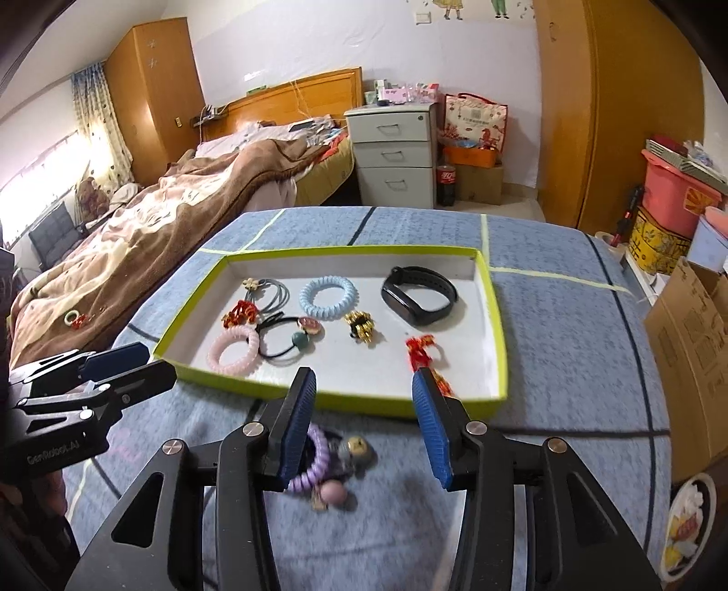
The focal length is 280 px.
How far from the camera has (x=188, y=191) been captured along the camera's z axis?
3.128 ft

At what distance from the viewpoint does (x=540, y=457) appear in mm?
63

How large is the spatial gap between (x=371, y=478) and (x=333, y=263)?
7.89 inches

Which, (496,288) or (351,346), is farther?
(496,288)

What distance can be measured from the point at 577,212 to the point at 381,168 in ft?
3.005

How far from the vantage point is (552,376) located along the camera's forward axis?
0.558ft

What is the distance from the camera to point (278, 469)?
0.212 ft

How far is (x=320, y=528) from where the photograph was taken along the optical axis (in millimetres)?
125

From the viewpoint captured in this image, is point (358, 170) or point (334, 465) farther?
point (358, 170)

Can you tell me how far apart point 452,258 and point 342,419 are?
171mm

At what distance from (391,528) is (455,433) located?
10.1 cm

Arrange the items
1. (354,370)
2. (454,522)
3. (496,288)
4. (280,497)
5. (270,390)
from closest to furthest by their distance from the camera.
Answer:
(454,522) < (280,497) < (270,390) < (354,370) < (496,288)

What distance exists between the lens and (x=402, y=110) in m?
1.006

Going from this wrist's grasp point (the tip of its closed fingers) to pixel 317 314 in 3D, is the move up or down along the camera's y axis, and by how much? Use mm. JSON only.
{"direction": "up", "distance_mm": 29}

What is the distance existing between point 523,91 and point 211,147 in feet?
6.785

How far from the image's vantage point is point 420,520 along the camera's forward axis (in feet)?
0.403

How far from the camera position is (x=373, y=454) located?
0.157 meters

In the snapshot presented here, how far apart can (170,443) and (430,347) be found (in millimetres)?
183

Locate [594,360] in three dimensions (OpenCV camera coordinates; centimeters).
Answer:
(19.0, 4.5, 16.7)

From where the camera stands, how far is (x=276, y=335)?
23.8 centimetres

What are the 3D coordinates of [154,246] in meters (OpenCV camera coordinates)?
(-0.571, -0.163, 0.601)

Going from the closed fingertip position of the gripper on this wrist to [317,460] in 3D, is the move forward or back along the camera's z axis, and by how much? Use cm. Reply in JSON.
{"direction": "forward", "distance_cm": 1.9}

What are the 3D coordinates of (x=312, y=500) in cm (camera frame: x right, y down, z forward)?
(-3.0, 11.7, 13.7)

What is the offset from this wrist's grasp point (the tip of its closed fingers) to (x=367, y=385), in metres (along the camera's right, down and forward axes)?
(0.003, 0.020, 0.063)

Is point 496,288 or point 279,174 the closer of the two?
point 496,288

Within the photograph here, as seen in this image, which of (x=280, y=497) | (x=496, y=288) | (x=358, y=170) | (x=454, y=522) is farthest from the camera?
(x=358, y=170)

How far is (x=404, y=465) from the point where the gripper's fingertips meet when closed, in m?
0.069
